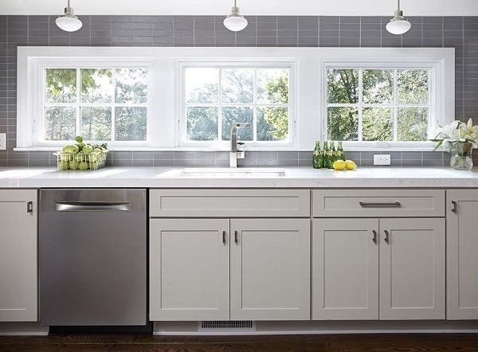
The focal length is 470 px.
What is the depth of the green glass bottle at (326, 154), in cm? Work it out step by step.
Endpoints: (325, 140), (326, 168)
True size ~ 18.7 cm
Size in the image = sqrt((326 - 325)**2 + (168 - 140)**2) = 28 px
Depth = focal length * true size / size in the image = 470 * 18.7 / 28 = 313.9 cm
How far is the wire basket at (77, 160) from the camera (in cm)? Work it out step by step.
Endpoints: (56, 160), (106, 160)
True size ~ 31.6 cm
Size in the image = 106 - 56 = 50 px
Depth = focal length * true size / size in the image = 470 * 31.6 / 50 = 297.0 cm
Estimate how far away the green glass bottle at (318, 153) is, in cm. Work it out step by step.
Endpoints: (317, 140), (317, 168)
True size ~ 19.1 cm
Size in the image = 168 - 140 = 28 px
Depth = focal length * true size / size in the image = 470 * 19.1 / 28 = 320.6 cm
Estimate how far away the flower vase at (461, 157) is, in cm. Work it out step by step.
Endpoints: (461, 141), (461, 170)
True size ~ 18.4 cm
Size in the image = 170 - 141 = 29 px
Depth = focal length * true size / size in the image = 470 * 18.4 / 29 = 298.2 cm
